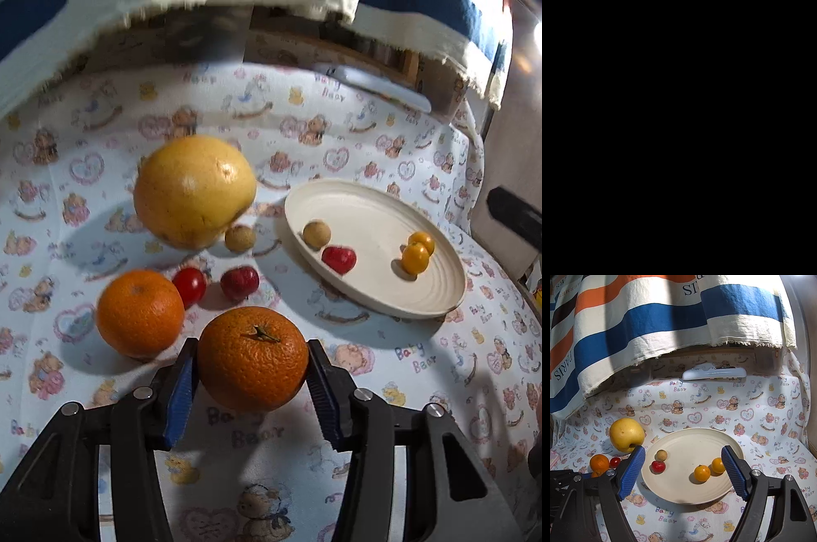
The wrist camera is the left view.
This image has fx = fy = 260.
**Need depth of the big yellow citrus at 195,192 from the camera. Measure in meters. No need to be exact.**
0.15

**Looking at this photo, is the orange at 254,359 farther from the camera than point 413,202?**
No

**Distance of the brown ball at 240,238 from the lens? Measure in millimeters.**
197

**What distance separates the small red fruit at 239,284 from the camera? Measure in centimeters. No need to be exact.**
16

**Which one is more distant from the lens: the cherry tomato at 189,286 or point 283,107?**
point 283,107

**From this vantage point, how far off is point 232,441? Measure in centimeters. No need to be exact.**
11

